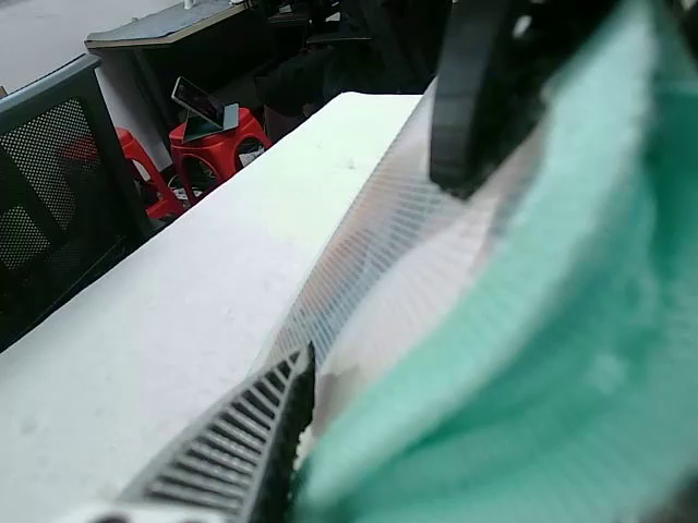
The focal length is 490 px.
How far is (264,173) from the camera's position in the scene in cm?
68.2

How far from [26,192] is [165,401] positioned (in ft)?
1.05

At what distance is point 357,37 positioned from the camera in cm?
135.0

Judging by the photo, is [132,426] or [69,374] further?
[69,374]

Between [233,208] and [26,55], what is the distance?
74.81 inches

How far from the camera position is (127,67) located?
7.214ft

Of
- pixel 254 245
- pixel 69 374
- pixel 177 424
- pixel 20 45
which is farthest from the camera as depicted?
pixel 20 45

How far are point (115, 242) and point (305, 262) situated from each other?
1.148 ft

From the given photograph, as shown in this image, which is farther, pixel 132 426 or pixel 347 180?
pixel 347 180

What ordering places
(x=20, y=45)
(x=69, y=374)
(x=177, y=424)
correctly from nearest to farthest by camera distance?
(x=177, y=424)
(x=69, y=374)
(x=20, y=45)

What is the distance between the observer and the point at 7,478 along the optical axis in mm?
362

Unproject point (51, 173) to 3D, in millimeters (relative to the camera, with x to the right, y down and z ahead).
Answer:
(-342, -99, 568)

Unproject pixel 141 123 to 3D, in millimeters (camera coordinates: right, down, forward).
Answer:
(-975, -636, 2310)

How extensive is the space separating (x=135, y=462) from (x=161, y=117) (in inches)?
85.28

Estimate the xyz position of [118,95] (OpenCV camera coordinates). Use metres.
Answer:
(-1.032, -0.733, 2.205)

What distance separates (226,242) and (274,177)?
147 millimetres

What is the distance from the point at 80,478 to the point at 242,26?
2.12 metres

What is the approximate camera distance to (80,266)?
2.119 feet

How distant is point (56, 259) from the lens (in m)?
0.61

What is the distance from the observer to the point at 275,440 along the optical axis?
0.315ft

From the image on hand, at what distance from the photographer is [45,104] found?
521mm

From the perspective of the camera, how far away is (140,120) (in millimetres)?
2303

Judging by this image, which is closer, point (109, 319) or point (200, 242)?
point (109, 319)
